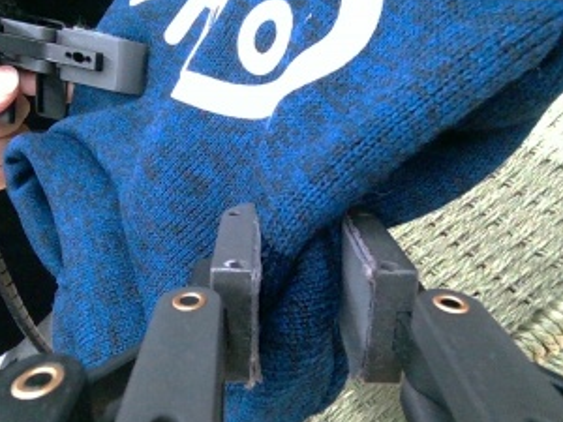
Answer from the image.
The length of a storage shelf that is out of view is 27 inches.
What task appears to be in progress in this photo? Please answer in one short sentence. A blue knitted item is being gripped and handled with grippers.
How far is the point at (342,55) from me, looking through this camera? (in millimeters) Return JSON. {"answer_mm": 90}
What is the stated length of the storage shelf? 27 inches
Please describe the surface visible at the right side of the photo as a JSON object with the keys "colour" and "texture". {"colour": "beige", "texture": "woven"}
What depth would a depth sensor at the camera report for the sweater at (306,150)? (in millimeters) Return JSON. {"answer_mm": 88}
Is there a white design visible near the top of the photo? Yes, there is.
